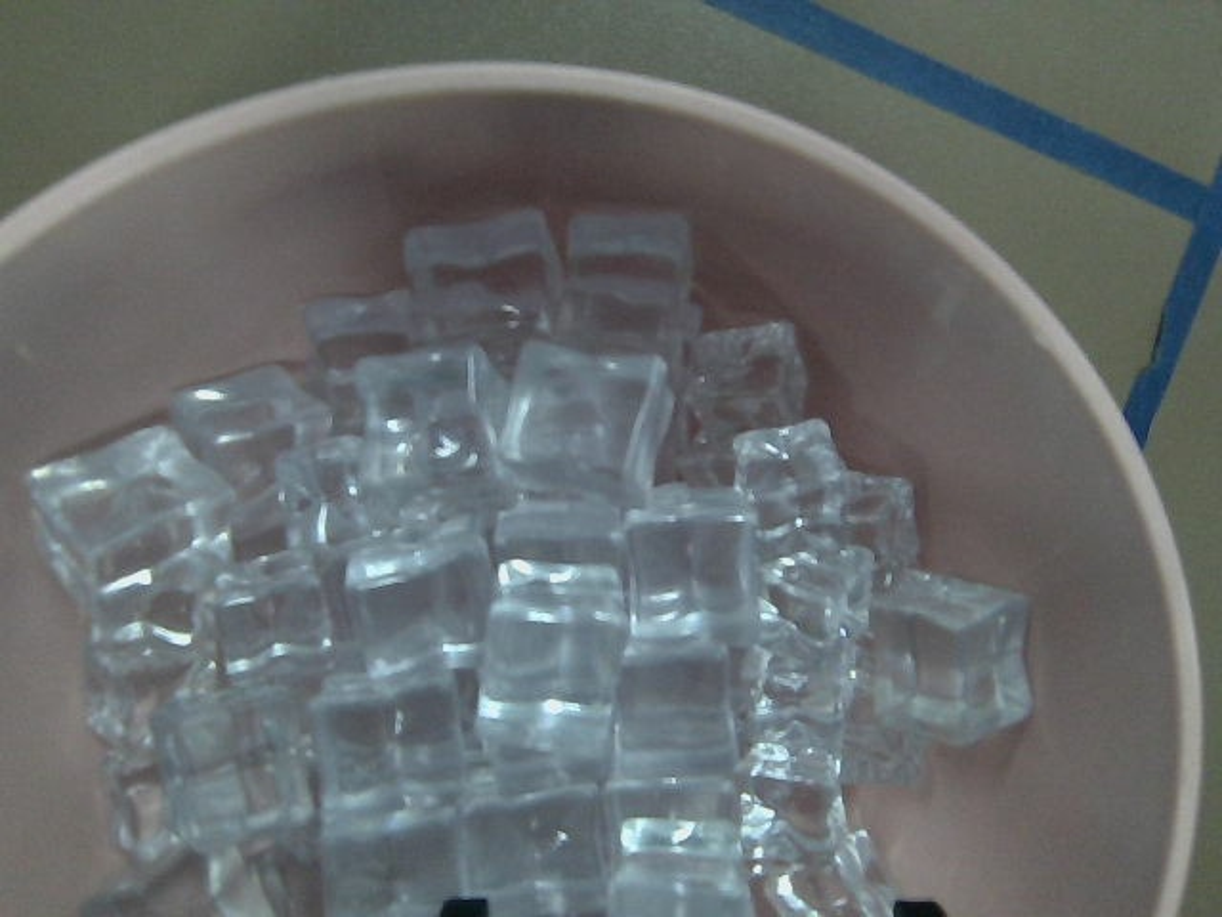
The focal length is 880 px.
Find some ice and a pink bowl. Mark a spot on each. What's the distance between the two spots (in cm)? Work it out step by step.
Ice: pixel (587, 421), depth ≈ 14.4 cm
Pink bowl: pixel (159, 272), depth ≈ 12.4 cm
Offset across the image ≈ 6.3 cm
Depth offset = 14.4 - 12.4 = 2.0 cm
Total distance = √(offset across the image² + depth offset²) = √(6.3² + 2.0²) = 6.6 cm
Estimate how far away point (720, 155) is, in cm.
12.2
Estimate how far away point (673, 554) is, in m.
0.15
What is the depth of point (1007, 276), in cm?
12.1
